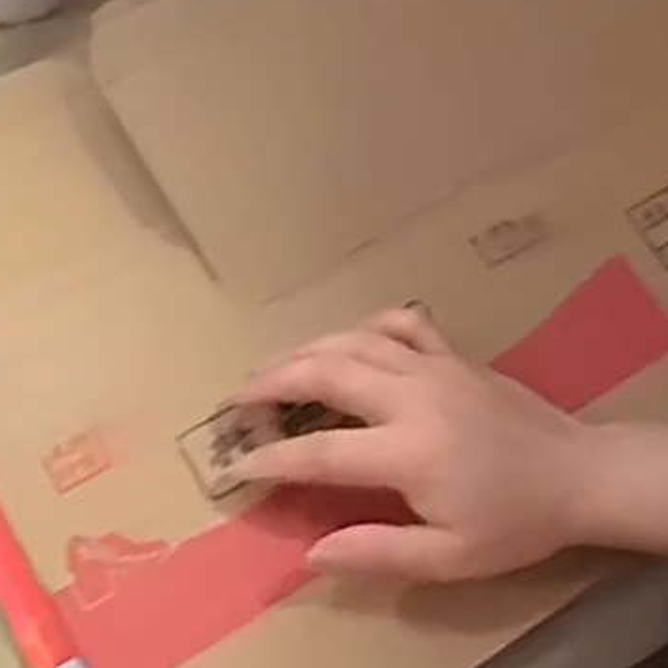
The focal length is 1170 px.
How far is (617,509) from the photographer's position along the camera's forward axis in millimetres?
452

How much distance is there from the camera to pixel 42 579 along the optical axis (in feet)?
1.607

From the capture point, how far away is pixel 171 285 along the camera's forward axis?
55.2 cm

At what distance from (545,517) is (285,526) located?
112mm

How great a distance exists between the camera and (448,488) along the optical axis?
45.9cm

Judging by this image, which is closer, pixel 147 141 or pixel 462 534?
pixel 462 534

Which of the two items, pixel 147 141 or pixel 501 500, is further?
pixel 147 141

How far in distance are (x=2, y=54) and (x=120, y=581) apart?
0.296 m

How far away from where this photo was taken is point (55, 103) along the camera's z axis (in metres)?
0.577

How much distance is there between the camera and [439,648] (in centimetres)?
49.2

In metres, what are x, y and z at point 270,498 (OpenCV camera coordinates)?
(-0.027, 0.069, 0.506)

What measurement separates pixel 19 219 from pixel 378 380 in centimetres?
20.2

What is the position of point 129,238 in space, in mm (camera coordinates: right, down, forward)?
(-96, -46, 559)

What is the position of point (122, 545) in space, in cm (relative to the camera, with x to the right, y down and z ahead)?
(-8.7, 8.7, 49.6)

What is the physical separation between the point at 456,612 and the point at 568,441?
0.088m

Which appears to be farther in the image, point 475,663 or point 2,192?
point 2,192

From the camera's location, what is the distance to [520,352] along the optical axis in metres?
0.549

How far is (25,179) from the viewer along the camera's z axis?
567 millimetres

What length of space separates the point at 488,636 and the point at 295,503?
0.098 metres

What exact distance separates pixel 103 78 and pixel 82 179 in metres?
0.050

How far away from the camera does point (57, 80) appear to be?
57.9cm
